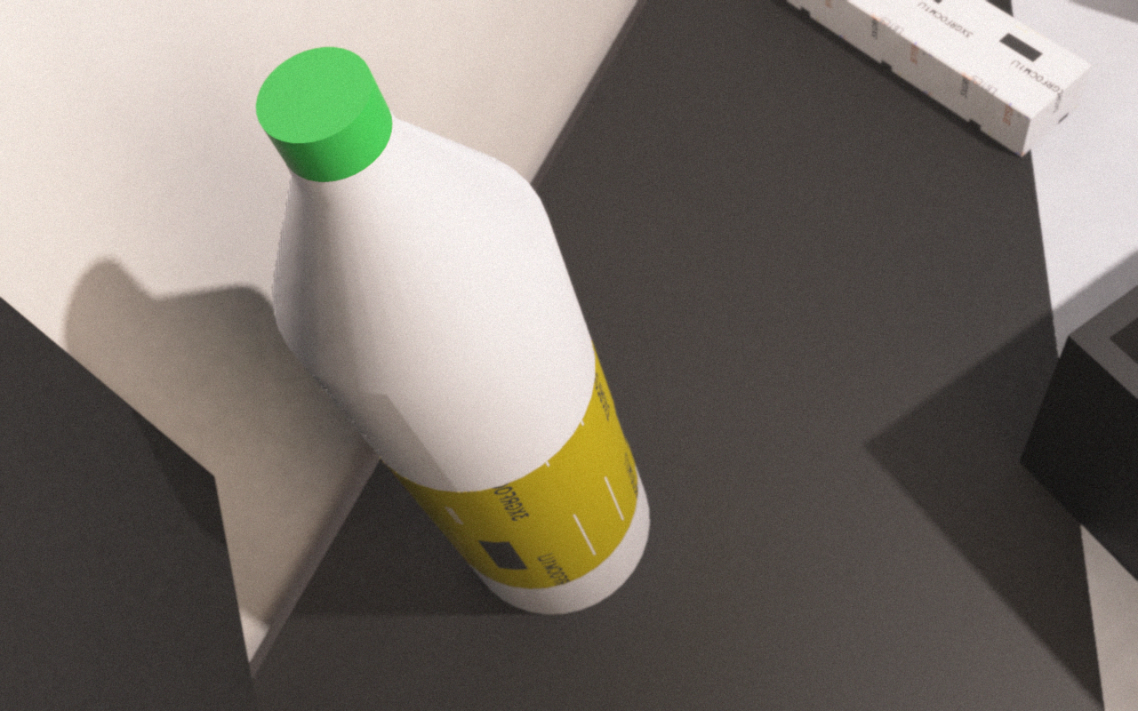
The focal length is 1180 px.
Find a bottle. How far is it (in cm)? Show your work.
Pixel: (450, 337)
Opposite edges: (344, 413), (555, 238)
Size in pixels = √((555 - 344)² + (413 - 238)²) = 274 px
Physical size ≈ 8.4 cm
Depth = focal length × physical size / size in pixels = 1180 × 8.4 / 274 = 36.2 cm
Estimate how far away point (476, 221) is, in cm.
32.6
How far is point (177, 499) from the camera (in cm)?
44.1
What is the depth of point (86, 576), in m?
0.349
